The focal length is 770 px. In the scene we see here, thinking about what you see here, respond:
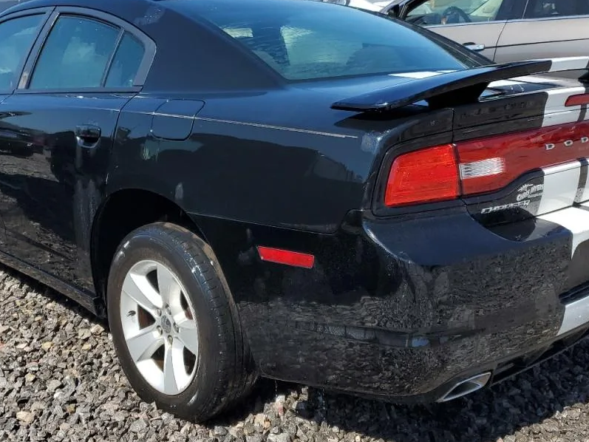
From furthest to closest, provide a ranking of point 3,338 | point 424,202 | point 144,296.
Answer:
point 3,338 > point 144,296 > point 424,202

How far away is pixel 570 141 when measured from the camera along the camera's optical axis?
2506mm

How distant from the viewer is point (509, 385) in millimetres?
3031

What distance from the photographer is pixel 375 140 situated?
2.12m

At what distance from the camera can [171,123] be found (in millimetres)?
2619

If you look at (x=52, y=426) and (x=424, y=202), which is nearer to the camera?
(x=424, y=202)

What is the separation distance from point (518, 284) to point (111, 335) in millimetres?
1763

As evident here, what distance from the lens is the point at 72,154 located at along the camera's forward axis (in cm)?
302

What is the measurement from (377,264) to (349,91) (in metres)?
0.64

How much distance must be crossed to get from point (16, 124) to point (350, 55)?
1509 mm

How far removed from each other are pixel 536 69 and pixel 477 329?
0.77 metres

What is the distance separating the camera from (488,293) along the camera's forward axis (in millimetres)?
2203

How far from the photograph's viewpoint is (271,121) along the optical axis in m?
2.36

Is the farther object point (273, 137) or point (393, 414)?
point (393, 414)

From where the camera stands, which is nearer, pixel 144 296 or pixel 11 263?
pixel 144 296

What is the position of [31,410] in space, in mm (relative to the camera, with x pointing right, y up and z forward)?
(-1039, -748, 2991)

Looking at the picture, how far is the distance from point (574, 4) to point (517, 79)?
99.5 inches

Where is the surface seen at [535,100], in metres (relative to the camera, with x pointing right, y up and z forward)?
(0.72, 0.36, 2.35)

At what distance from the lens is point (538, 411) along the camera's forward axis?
2893 millimetres

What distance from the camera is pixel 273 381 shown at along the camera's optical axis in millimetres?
3081

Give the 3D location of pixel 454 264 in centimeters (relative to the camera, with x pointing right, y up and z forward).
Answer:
(44, -12, 214)

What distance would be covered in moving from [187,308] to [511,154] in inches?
46.8

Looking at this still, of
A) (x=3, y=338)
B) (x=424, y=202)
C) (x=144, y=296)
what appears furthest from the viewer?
(x=3, y=338)
